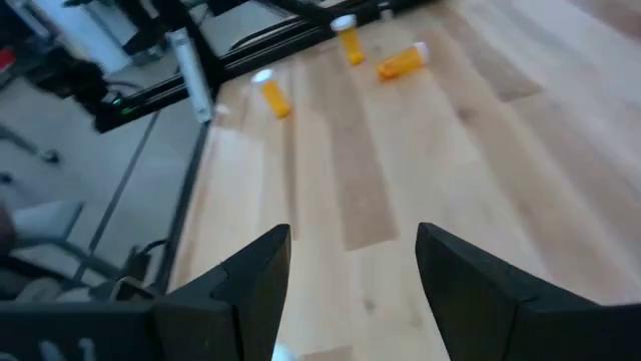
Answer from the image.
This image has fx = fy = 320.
**Question:** What's the vertical direction in the image for the gripper to approach the white cap near (344, 23)?
**Answer:** up

**Question:** Image-space vertical direction needed to move the white cap near (344, 23) onto the small orange medicine bottle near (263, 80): up or down?
**Answer:** down

**Question:** With a forward move of 820 mm, do the fingertips end up short of where they'd be level with the small orange medicine bottle?
**Answer:** no

**Question:** In the camera view, which horizontal direction from the small orange medicine bottle is the gripper in?
**Answer:** right

**Question:** fingertips past the white cap near (344, 23) after moving the gripper 800 mm forward?
**Answer:** yes

